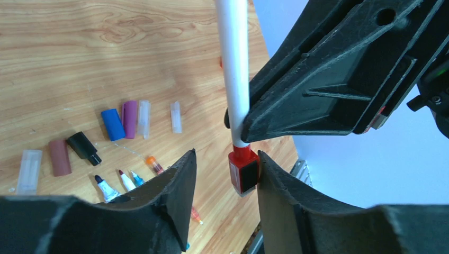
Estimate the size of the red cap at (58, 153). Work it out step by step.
Actual span: about 3.0 cm
Edge pixels: (56, 139), (63, 175)
Span in the image = sqrt((63 - 56)^2 + (175 - 139)^2) = 37 px
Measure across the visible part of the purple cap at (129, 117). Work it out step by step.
Actual span: about 4.0 cm
Edge pixels: (129, 101), (129, 138)
Span in the image = 138 - 101 = 37 px
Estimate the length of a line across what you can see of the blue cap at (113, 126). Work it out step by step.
Actual span: about 3.1 cm
Edge pixels: (108, 109), (118, 139)
Span in the image = sqrt((118 - 108)^2 + (139 - 109)^2) = 32 px
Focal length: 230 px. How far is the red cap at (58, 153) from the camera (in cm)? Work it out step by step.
Depth = focal length * actual span / span in the image = 230 * 3.0 / 37 = 18.6 cm
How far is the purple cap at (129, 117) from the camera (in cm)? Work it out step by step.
Depth = focal length * actual span / span in the image = 230 * 4.0 / 37 = 24.9 cm
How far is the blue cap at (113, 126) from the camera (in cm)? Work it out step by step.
Depth = focal length * actual span / span in the image = 230 * 3.1 / 32 = 22.3 cm
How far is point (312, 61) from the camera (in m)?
0.101
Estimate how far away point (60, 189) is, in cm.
19.3
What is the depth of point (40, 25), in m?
0.198
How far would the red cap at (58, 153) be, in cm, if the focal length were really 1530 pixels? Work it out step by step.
Depth = focal length * actual span / span in the image = 1530 * 3.0 / 37 = 124.1 cm
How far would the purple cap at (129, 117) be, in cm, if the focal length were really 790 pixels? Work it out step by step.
Depth = focal length * actual span / span in the image = 790 * 4.0 / 37 = 85.4 cm
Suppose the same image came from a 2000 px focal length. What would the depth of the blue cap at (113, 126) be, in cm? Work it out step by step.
Depth = focal length * actual span / span in the image = 2000 * 3.1 / 32 = 193.8 cm
